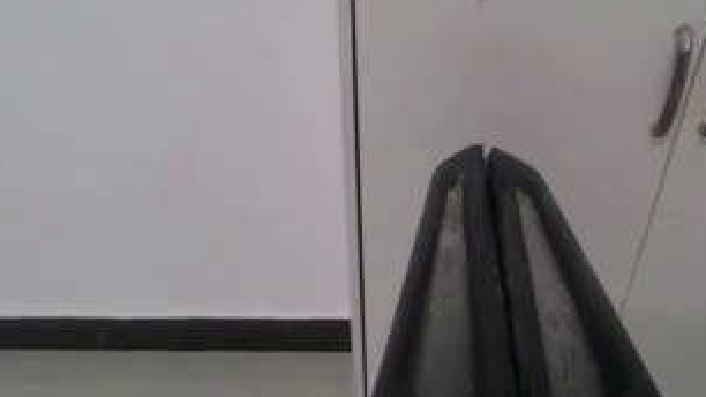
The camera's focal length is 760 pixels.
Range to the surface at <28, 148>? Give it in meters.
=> Approx. 0.98 m.
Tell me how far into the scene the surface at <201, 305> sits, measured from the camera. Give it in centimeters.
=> Approx. 116 cm.
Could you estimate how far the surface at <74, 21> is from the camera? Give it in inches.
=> Approx. 34 in.
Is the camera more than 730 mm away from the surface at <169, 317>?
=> Yes.
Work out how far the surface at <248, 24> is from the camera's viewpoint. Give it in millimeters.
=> Approx. 849 mm.
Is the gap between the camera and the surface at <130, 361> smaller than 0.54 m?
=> No.
